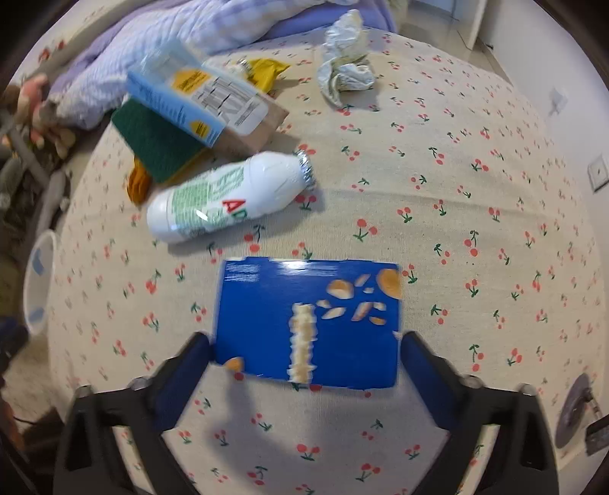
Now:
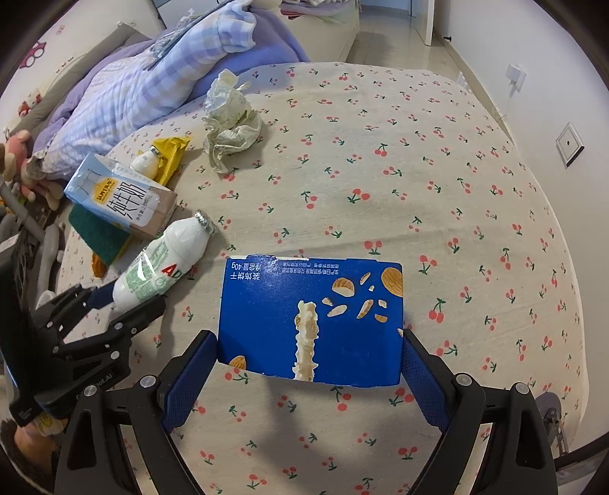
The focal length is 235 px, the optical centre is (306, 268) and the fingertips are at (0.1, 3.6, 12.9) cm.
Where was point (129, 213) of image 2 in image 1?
[226, 115]
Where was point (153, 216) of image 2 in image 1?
[258, 127]
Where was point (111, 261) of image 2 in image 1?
[164, 179]
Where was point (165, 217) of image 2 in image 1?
[272, 133]
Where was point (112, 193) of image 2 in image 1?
[201, 86]
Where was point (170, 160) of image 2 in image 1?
[265, 80]
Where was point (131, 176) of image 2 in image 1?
[231, 75]
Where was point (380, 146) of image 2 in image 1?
[483, 129]
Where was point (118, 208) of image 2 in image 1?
[209, 105]
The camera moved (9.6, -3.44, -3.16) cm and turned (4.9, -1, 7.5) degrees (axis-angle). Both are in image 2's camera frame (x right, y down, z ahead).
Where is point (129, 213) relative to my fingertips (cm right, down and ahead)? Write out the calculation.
In image 1: (226, 115)
Lens distortion: too large to triangulate
Depth by eye ≈ 15.9 cm
Right of the camera ≈ -15.4 cm
Down from the camera ≈ -4.8 cm
Offset = (right, down, depth) - fingertips = (-15.4, -4.8, 15.9) - (0.1, 3.6, 12.9) = (-15.5, -8.4, 3.0) cm
Between the fingers? no
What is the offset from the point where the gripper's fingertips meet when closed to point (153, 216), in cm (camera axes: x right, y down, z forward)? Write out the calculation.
In image 1: (258, 127)
Lens distortion: too large to triangulate
Depth by eye ≈ 17.2 cm
Right of the camera ≈ -13.5 cm
Down from the camera ≈ -4.6 cm
Offset = (right, down, depth) - fingertips = (-13.5, -4.6, 17.2) - (0.1, 3.6, 12.9) = (-13.6, -8.2, 4.3) cm
Between the fingers? no
